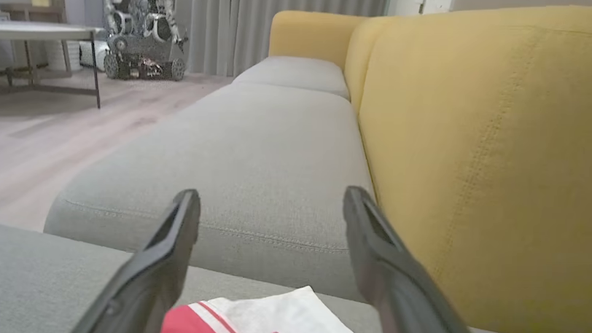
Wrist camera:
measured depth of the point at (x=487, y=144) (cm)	40.8
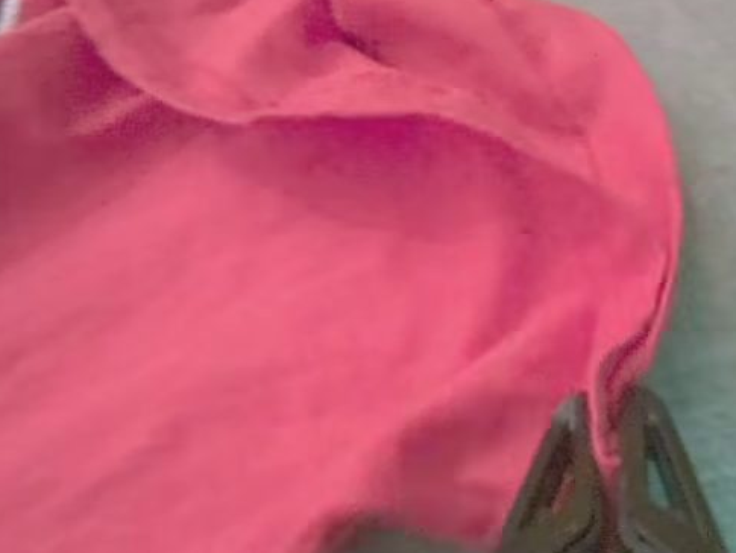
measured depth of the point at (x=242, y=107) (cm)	15.8
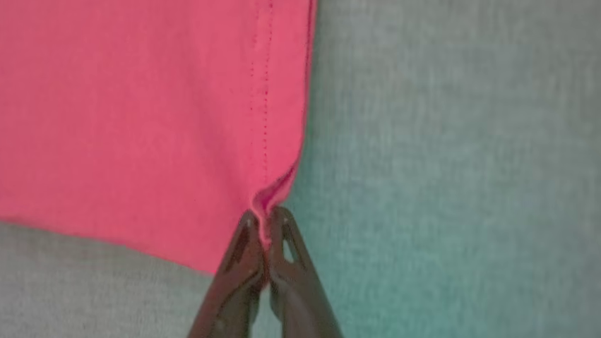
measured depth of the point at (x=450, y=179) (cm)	12.6
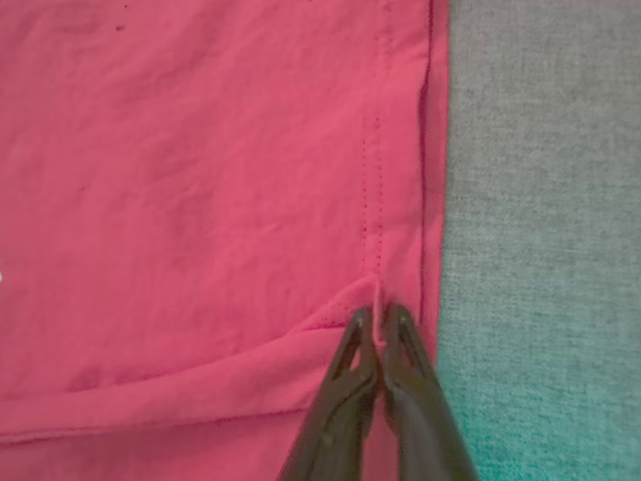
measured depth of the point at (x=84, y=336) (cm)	13.0
